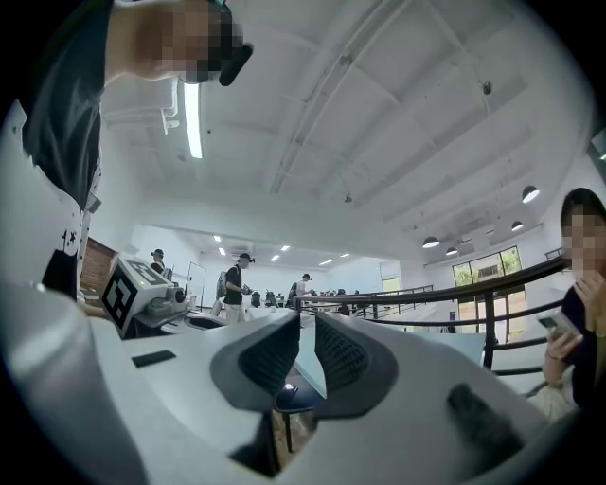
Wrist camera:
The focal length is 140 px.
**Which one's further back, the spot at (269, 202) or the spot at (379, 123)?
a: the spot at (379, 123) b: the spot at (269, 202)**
b: the spot at (269, 202)

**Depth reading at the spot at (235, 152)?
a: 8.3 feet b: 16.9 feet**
a: 8.3 feet

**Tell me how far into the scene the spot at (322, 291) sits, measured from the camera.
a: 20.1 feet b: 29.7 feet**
a: 20.1 feet

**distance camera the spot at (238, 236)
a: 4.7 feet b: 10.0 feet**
b: 10.0 feet

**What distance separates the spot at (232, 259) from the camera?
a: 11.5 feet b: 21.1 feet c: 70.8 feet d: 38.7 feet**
b: 21.1 feet

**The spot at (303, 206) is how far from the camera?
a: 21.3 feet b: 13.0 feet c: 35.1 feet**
b: 13.0 feet

